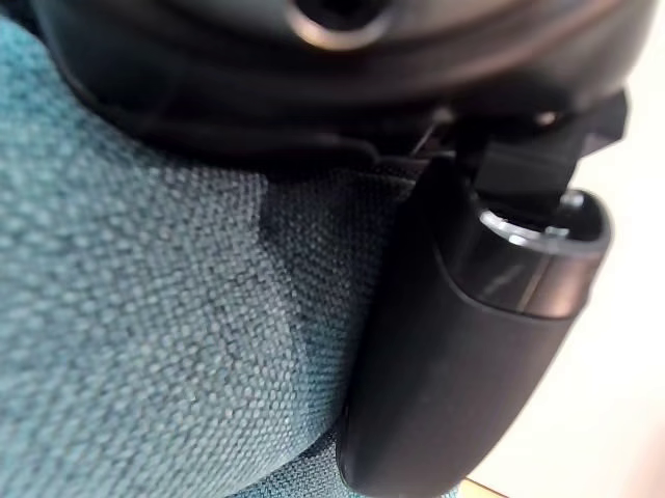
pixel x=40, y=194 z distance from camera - 3.8 centimetres
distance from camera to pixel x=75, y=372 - 3.9 centimetres
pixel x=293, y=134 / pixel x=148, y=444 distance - 5.3 centimetres
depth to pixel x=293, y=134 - 5.2 centimetres
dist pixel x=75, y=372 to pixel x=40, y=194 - 2.3 centimetres
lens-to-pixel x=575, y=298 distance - 5.1 centimetres
